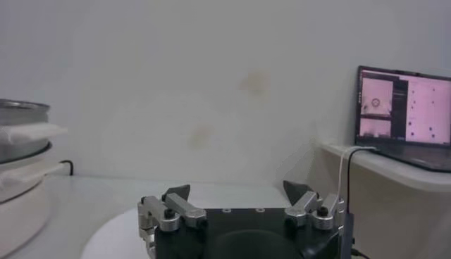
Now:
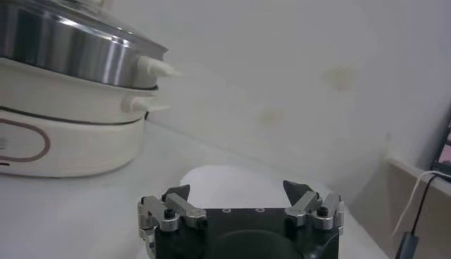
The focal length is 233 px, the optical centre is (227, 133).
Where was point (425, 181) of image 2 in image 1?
[347, 159]
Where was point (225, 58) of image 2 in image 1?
[137, 93]
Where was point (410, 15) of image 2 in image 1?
[294, 14]
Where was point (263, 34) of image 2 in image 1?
[168, 61]
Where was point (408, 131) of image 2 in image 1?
[328, 114]
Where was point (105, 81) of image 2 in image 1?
out of view
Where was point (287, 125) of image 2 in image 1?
[217, 140]
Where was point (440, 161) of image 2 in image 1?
[361, 134]
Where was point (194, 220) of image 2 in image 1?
on the gripper
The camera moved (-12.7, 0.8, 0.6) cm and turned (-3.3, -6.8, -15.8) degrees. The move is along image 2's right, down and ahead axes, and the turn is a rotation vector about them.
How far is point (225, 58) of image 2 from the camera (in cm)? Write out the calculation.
Same point in image 1: (137, 93)
Lens distortion: small
With the camera's turn undone = (137, 93) rotated by (3.3, 6.8, 15.8) degrees = (182, 62)
Disparity in x = 182 − 225 = -43 px
Pixels from centre = 182 − 227 = -45 px
Depth = (focal length × move right − pixels from centre × move ahead) ÷ disparity = (233 × (-12.7) − (-45) × 0.6) ÷ (-43) = (-2959.1 − (-27)) ÷ (-43) = -2932.1 ÷ (-43) = 68.2 cm
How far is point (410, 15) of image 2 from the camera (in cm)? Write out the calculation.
Same point in image 1: (294, 14)
Lens distortion: small
With the camera's turn undone = (294, 14) rotated by (3.3, 6.8, 15.8) degrees = (362, 19)
Disparity in x = 362 − 410 = -48 px
Pixels from centre = 362 − 227 = 135 px
Depth = (focal length × move right − pixels from centre × move ahead) ÷ disparity = (233 × (-12.7) − 135 × 0.6) ÷ (-48) = (-2959.1 − 81) ÷ (-48) = -3040.1 ÷ (-48) = 63.3 cm
